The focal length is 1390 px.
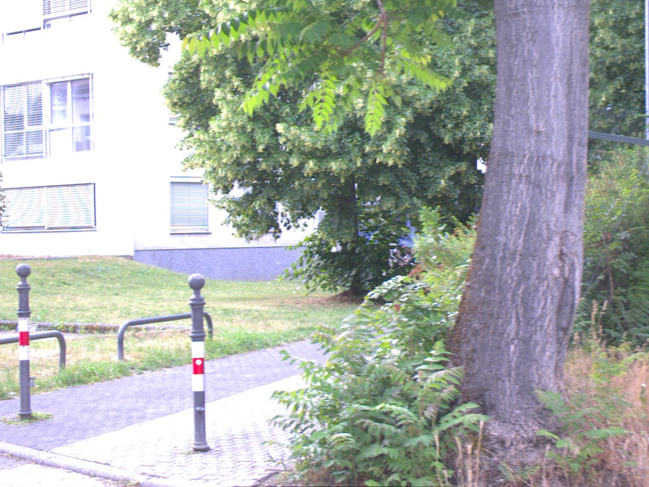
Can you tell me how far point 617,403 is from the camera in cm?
694

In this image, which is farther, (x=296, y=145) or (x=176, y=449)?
(x=296, y=145)

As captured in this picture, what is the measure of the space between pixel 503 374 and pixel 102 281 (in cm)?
2558

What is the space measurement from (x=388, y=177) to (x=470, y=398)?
50.9 ft

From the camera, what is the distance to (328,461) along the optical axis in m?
6.78

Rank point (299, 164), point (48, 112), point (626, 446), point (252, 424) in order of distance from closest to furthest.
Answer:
1. point (626, 446)
2. point (252, 424)
3. point (299, 164)
4. point (48, 112)

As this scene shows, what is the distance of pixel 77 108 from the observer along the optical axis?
41.1 meters

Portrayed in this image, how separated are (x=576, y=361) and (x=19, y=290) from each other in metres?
22.5

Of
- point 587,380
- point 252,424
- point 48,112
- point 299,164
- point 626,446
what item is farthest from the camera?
point 48,112

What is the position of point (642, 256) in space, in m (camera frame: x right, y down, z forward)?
(2.16, 0.09, 9.43)

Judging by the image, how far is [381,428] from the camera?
684cm

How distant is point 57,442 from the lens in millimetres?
8934

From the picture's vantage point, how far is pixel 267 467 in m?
7.84

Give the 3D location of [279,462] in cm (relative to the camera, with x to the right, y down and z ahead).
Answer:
(-25, 119, 761)

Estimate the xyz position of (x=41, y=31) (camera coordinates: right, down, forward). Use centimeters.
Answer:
(-847, -629, 4160)

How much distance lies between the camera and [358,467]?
6741mm

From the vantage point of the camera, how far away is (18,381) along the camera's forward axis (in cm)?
1154

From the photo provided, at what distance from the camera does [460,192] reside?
72.9 ft

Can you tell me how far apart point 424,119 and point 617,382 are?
15289 millimetres

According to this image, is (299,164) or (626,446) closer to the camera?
(626,446)

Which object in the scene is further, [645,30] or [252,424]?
[645,30]

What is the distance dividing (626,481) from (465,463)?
76cm

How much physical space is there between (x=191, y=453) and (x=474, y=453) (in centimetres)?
247
